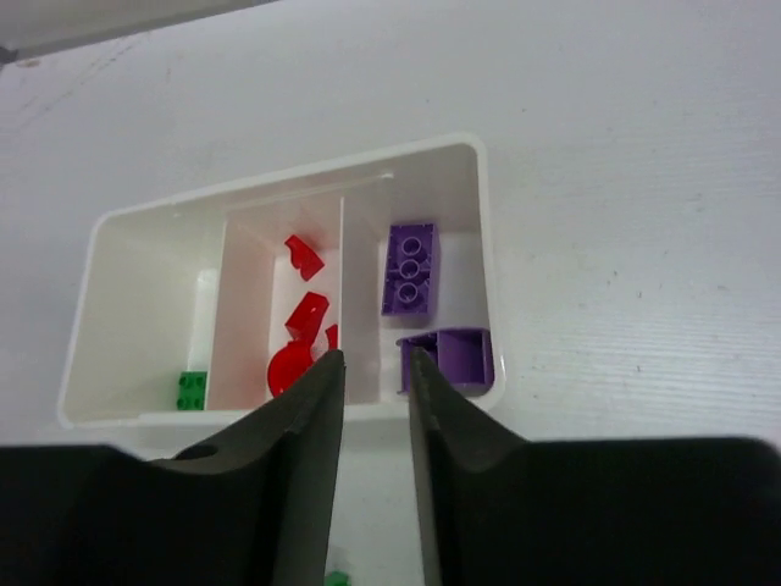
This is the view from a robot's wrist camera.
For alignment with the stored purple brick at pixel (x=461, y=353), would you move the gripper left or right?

right

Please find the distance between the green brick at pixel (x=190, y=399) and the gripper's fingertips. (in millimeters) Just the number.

254

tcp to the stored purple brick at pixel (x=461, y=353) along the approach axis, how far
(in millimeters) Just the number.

62

